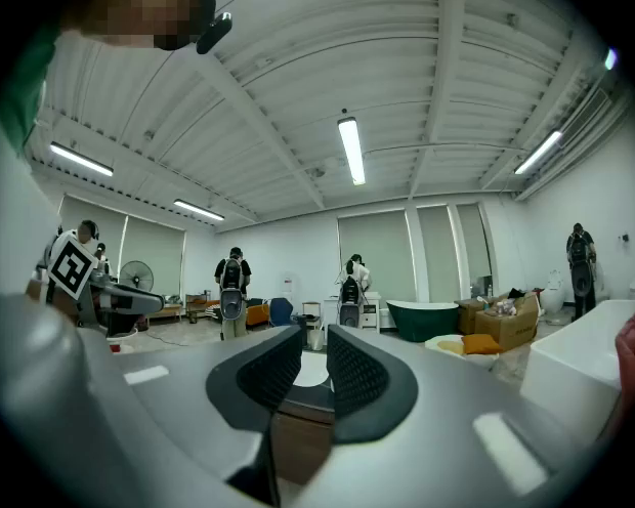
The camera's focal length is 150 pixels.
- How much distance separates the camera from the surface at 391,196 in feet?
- 9.3 ft
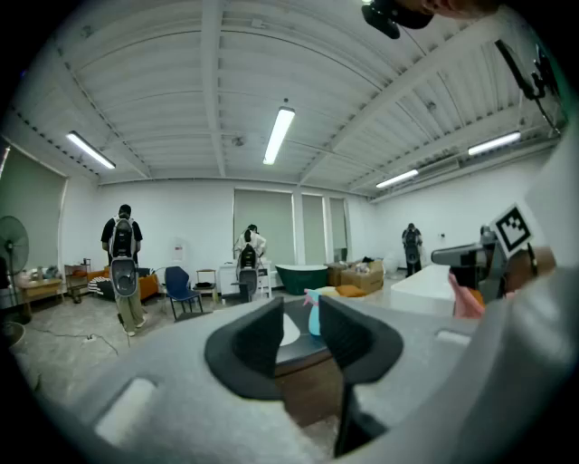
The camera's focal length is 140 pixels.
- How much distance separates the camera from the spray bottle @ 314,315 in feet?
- 1.7 ft
